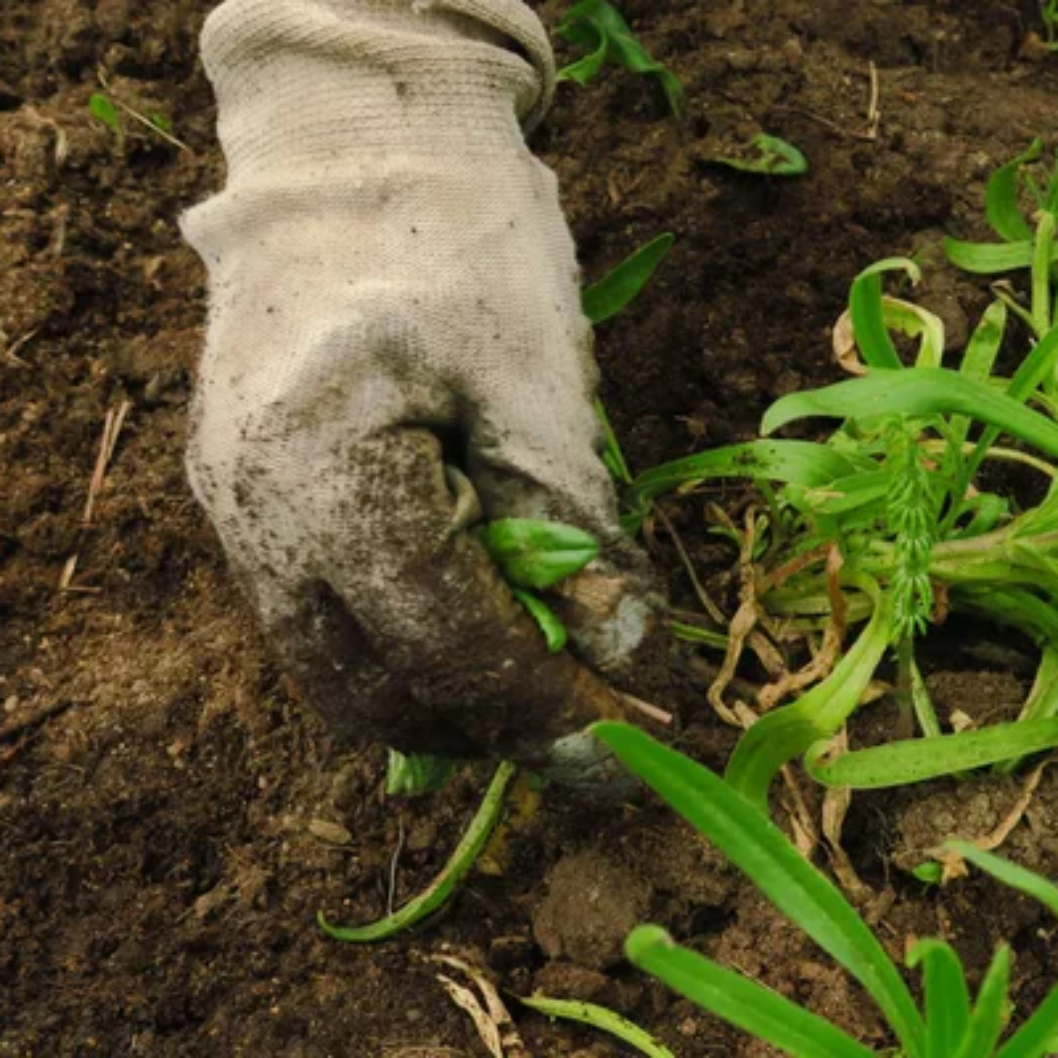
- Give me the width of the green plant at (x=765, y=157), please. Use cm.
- 1.2 centimetres.
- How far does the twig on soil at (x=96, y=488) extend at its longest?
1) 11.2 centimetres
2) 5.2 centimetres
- 2
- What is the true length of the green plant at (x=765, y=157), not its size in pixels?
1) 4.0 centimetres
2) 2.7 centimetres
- 2
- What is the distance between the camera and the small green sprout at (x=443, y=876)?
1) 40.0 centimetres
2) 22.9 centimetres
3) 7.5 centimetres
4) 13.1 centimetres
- 1
